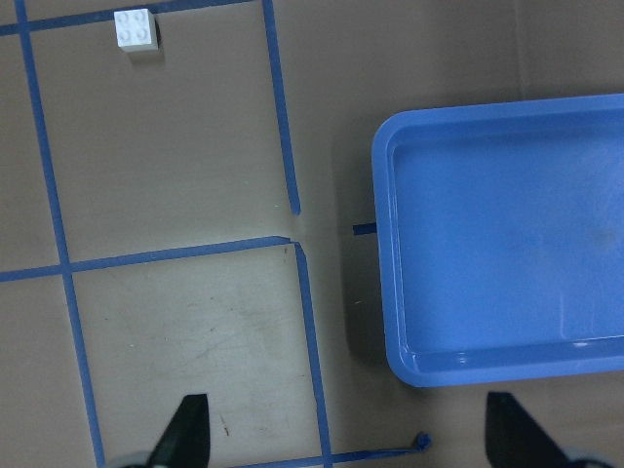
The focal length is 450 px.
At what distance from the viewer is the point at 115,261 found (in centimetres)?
46.3

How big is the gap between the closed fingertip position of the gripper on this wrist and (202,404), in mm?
52

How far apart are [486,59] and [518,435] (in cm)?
41.0

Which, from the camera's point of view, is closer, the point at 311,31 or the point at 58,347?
the point at 311,31

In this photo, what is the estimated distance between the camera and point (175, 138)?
0.451m

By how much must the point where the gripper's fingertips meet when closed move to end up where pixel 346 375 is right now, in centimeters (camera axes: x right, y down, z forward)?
(2.1, 8.9, 31.3)

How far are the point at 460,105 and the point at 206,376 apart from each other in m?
0.379

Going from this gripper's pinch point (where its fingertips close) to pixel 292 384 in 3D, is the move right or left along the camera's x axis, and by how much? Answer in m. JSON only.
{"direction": "left", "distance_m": 0.036}

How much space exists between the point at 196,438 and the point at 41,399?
444mm

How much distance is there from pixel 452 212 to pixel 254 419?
29.8 centimetres

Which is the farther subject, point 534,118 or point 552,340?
point 552,340

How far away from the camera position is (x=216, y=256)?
46.2 centimetres

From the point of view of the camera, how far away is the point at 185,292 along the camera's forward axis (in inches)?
18.32

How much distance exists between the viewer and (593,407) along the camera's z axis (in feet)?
1.562

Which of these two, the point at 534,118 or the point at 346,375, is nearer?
the point at 534,118

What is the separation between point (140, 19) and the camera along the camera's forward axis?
1.385 feet

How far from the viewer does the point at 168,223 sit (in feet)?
1.506

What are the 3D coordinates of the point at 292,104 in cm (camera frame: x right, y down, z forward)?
(-2.2, -13.0, 44.8)

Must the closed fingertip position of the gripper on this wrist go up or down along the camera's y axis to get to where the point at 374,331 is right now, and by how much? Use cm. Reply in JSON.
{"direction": "down", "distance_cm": 4.2}

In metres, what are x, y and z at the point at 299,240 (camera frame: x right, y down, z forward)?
(-0.015, 0.005, 0.460)

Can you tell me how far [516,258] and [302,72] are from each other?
0.285 meters

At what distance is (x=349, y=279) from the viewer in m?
0.464

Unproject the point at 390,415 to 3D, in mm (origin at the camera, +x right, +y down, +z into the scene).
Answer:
(80, 190, 477)

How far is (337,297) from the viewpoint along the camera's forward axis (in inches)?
18.34

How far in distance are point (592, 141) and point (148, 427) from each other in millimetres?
542
